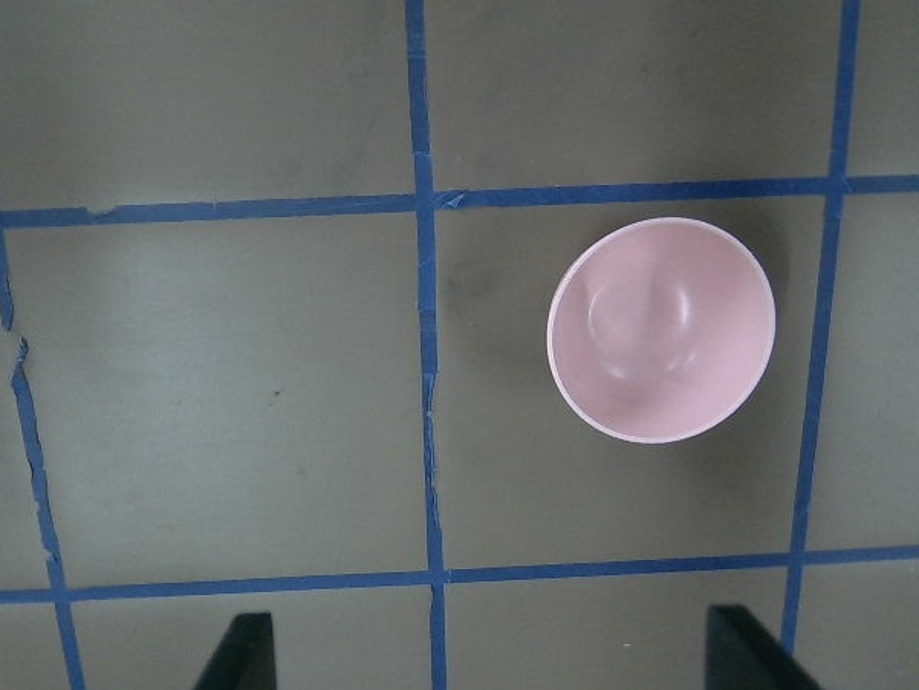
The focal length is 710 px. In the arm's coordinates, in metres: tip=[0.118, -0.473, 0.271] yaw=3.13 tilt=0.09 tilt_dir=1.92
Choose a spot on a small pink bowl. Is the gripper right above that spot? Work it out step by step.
Small pink bowl: at (662, 317)
Spot straight below the gripper: (441, 382)
Offset right in the picture: about 0.132 m
Offset up in the picture: about 0.036 m
Picture right, in the arm's axes = (cos(yaw), sin(yaw)) = (cos(3.13), sin(3.13)) = (-1.000, 0.012)
Picture up, in the arm's axes = (-sin(yaw), cos(yaw)) = (-0.012, -1.000)
Move = offset right * picture right + offset up * picture up = 0.132 * (-1.000, 0.012) + 0.036 * (-0.012, -1.000) = (-0.132, -0.034) m
Target = tip + move = (0.118, -0.473) + (-0.132, -0.034) = (-0.014, -0.507) m
Length of the move = sqrt((-0.132)^2 + (-0.034)^2) = 0.136 m
Lined up (within 0.02 m)? 0.136 >= 0.02, so no
